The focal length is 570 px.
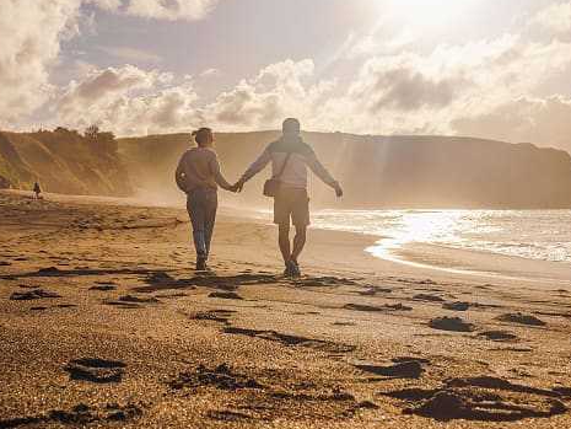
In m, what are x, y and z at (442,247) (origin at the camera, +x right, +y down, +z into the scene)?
(3.49, 0.74, 13.03)

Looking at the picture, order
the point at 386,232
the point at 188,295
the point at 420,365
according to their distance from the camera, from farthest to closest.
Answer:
the point at 386,232 → the point at 188,295 → the point at 420,365

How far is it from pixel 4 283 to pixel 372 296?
109 inches

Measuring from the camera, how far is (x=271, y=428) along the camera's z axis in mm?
1414

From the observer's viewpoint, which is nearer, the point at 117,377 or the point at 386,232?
the point at 117,377

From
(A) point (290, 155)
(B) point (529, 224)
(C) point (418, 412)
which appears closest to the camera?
(C) point (418, 412)

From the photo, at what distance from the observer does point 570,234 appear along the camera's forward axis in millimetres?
17835

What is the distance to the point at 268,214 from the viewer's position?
1186 inches

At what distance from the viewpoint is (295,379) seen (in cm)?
188

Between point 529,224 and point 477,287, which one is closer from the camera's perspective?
point 477,287

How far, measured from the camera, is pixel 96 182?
2445 inches

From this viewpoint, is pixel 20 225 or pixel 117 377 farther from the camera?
pixel 20 225

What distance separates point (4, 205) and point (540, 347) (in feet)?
53.1

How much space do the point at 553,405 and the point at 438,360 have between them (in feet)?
1.78

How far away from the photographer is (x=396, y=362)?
7.27ft

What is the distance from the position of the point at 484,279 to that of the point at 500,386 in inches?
217

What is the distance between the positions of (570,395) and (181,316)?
190cm

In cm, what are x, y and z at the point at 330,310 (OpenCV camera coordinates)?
(29, 61, 368)

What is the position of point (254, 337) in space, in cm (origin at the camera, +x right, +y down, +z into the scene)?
(-14, 56, 259)

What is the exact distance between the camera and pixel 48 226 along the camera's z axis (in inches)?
472

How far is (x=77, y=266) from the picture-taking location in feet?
18.8

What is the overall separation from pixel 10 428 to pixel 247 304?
2.48 meters

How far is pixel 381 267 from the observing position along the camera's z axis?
26.9 ft
